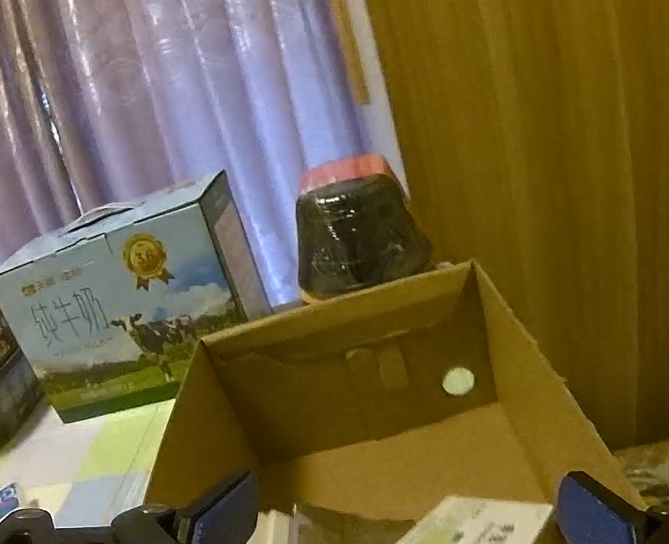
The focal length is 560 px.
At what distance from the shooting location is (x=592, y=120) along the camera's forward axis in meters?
0.663

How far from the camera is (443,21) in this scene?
62.2cm

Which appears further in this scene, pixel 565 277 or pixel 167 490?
pixel 565 277

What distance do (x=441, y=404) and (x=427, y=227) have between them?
1.055 feet

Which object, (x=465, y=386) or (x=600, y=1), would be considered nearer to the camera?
(x=465, y=386)

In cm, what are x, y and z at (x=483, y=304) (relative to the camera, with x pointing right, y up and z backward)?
(10.9, -2.3, -40.6)

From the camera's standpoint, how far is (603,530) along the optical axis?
3.63 inches

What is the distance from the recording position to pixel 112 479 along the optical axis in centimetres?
50.7

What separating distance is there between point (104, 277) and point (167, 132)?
105.1 cm

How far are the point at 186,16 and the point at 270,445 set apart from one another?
1.269m

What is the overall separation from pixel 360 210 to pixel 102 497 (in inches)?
14.22

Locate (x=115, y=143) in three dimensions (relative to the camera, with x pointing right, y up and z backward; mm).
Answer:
(-612, 367, -1476)

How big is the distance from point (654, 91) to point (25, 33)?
1.533 meters

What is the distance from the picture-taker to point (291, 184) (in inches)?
59.10

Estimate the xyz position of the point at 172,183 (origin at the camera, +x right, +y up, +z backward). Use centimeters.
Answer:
(-46.1, 25.6, -155.6)

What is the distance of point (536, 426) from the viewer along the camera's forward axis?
12.80 inches

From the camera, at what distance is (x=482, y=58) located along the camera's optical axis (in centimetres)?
63.8

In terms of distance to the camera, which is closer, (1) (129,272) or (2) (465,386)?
(2) (465,386)

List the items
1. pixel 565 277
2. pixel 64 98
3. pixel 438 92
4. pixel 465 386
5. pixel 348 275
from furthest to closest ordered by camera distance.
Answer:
pixel 64 98 → pixel 565 277 → pixel 438 92 → pixel 348 275 → pixel 465 386

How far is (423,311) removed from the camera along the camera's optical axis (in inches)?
16.14

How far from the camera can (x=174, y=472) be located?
30.3 cm

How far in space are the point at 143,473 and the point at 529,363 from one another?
0.385 m

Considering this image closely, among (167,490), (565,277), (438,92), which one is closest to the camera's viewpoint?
(167,490)
